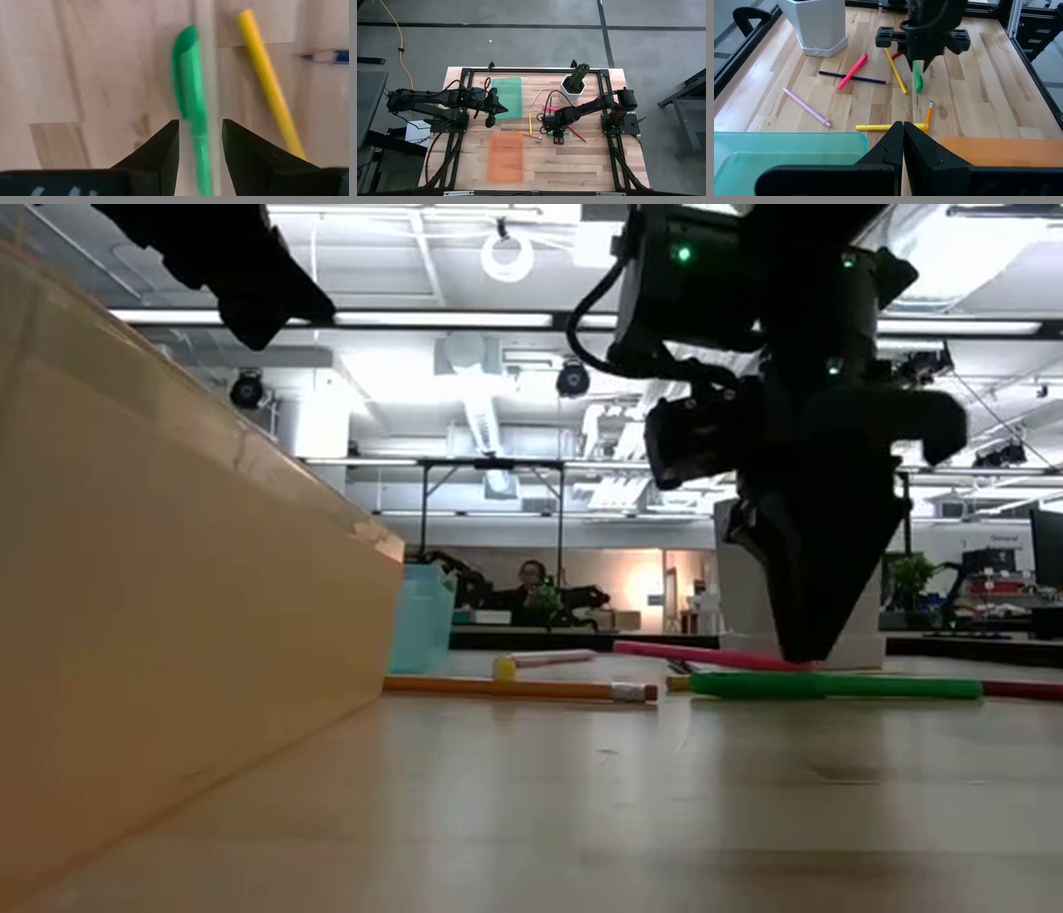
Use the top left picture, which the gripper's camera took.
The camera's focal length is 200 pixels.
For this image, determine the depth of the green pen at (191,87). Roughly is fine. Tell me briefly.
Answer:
Roughly 11 centimeters from the viewpoint.
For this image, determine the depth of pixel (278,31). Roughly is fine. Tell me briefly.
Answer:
Roughly 11 centimeters from the viewpoint.
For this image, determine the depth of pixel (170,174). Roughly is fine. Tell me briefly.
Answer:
Roughly 8 centimeters from the viewpoint.
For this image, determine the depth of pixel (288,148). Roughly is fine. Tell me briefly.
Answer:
Roughly 12 centimeters from the viewpoint.
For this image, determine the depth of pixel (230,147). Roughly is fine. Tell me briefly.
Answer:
Roughly 9 centimeters from the viewpoint.
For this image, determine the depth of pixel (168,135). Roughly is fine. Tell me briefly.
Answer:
Roughly 8 centimeters from the viewpoint.
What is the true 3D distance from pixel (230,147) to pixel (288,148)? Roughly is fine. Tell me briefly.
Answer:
The distance is about 5 centimeters.
